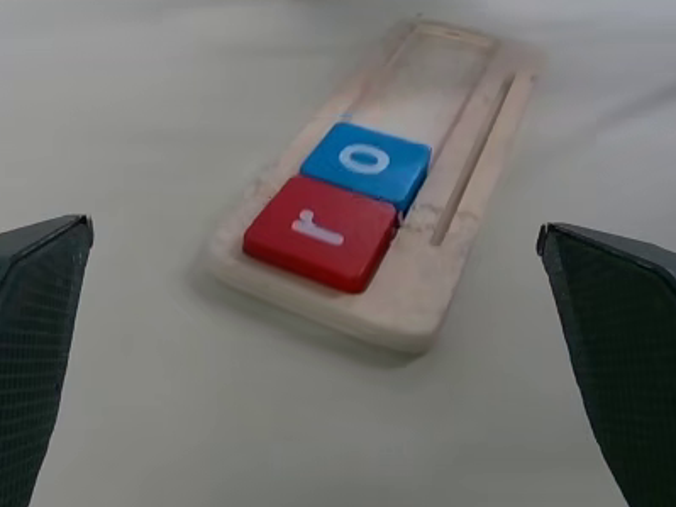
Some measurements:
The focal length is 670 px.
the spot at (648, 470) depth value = 7.9 cm
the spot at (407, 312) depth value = 14.6 cm
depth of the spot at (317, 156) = 17.7 cm
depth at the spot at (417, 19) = 26.8 cm
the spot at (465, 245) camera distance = 16.4 cm
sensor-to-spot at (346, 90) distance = 21.9 cm
